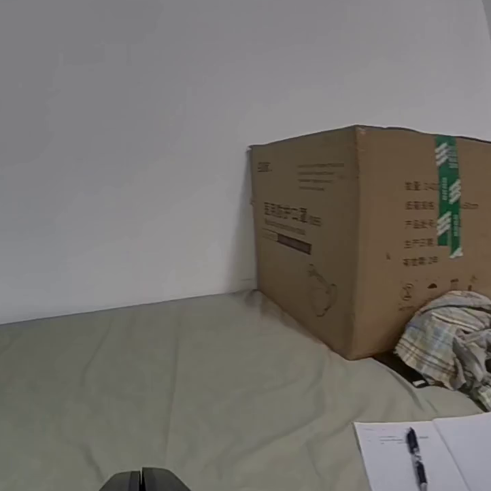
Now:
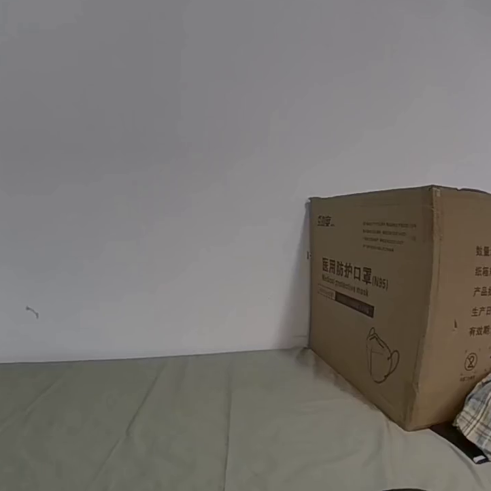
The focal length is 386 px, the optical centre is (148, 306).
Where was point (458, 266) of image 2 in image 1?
[387, 200]
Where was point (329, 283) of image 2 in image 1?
[271, 226]
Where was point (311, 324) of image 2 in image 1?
[259, 266]
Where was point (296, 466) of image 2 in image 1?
[239, 395]
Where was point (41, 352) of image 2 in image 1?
[1, 315]
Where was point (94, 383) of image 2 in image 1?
[51, 338]
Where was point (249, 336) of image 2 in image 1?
[199, 282]
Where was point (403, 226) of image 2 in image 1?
[331, 166]
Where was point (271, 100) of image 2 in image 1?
[205, 55]
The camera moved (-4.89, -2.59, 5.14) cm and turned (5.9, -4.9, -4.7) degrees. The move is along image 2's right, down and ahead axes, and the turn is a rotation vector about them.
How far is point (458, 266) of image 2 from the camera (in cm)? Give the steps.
Match in image 1: (387, 200)
Lens distortion: too large to triangulate
Estimated depth: about 58.5 cm
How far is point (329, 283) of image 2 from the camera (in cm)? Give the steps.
Match in image 1: (271, 226)
Lens distortion: too large to triangulate
Estimated depth: about 105.6 cm
